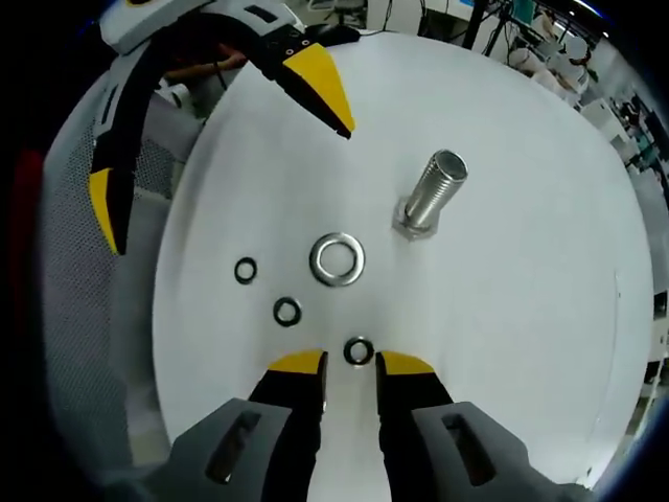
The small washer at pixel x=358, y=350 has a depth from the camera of thirteen centimetres.
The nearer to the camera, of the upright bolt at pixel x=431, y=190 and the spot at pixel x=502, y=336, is the upright bolt at pixel x=431, y=190.
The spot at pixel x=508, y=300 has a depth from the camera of thirteen centimetres.
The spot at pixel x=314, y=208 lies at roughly fifteen centimetres from the camera.
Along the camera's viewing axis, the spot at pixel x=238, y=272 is fourteen centimetres out.
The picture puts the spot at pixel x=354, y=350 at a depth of thirteen centimetres.
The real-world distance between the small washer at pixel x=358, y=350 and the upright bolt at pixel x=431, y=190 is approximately ten centimetres.
